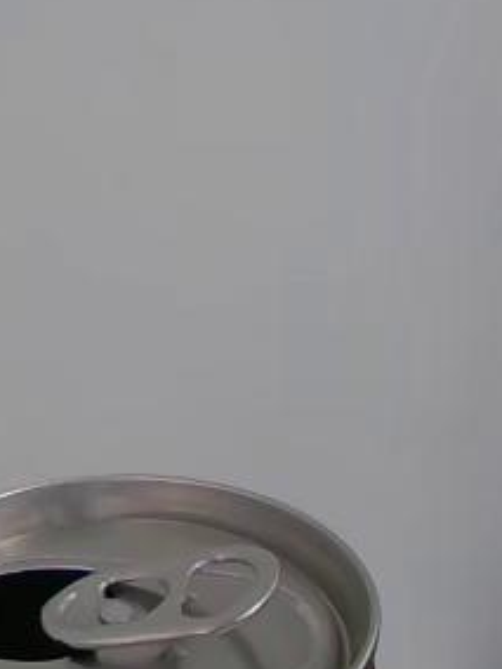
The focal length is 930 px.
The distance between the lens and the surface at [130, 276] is 0.320 metres.
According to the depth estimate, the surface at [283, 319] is 0.418 metres from the camera.
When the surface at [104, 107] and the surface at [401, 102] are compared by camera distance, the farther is the surface at [401, 102].
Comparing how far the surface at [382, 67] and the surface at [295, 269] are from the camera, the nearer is the surface at [295, 269].
